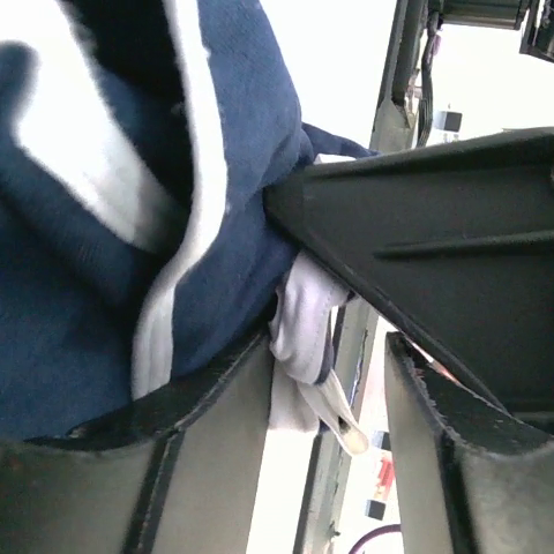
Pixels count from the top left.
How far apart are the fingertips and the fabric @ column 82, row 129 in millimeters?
93
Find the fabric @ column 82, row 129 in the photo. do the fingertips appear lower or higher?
lower
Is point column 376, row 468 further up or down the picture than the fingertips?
down
